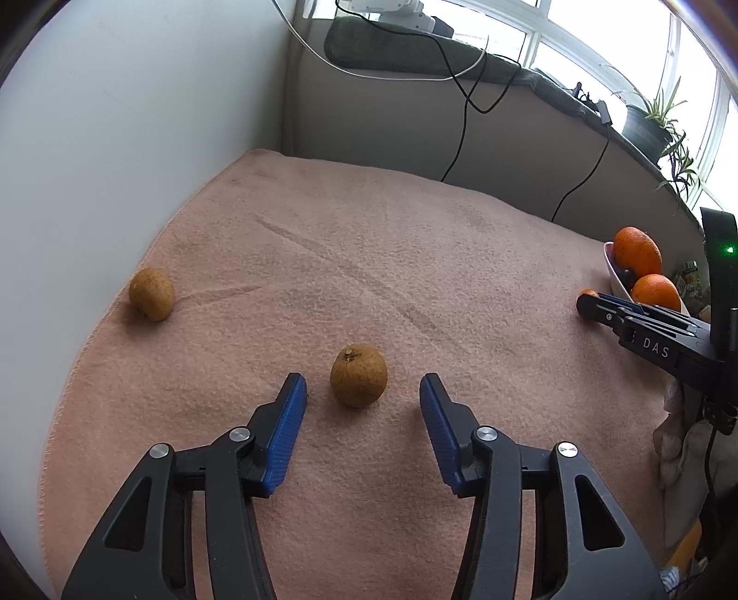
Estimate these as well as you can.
**What's the grasp width for the yellowish fruit at (360,367)?
a) 1.4 inches
b) 3.1 inches
c) 2.1 inches
d) 0.9 inches**
d

**Is it the yellowish fruit at (360,367) or the peach-coloured blanket at (290,259) that's closer to the camera?
a) the peach-coloured blanket
b) the yellowish fruit**
b

